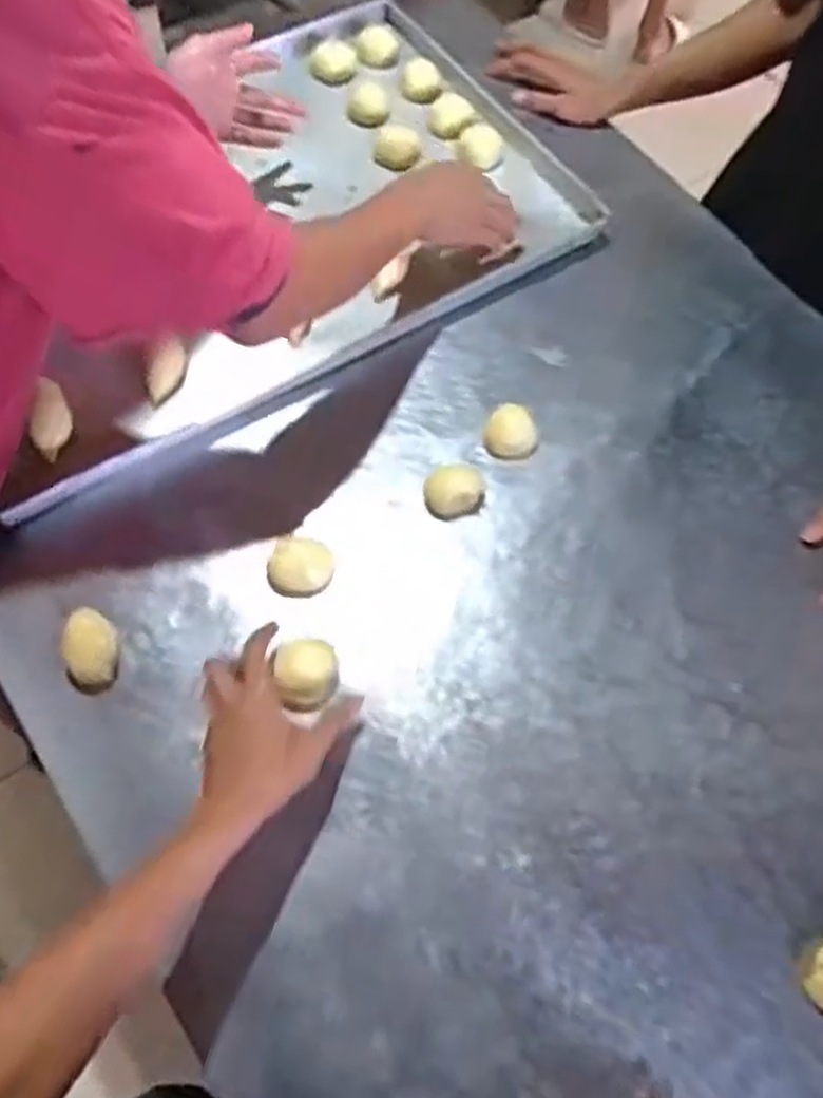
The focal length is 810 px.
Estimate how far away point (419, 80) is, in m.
0.958
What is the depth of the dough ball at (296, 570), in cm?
71.2
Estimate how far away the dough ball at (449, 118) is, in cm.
96.3
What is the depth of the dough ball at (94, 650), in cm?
67.6
